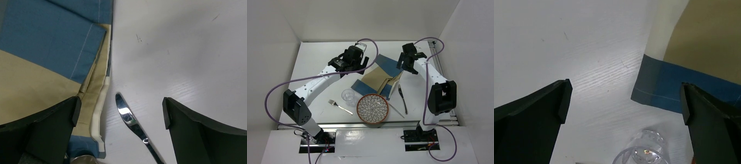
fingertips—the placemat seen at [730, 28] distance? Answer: 8 inches
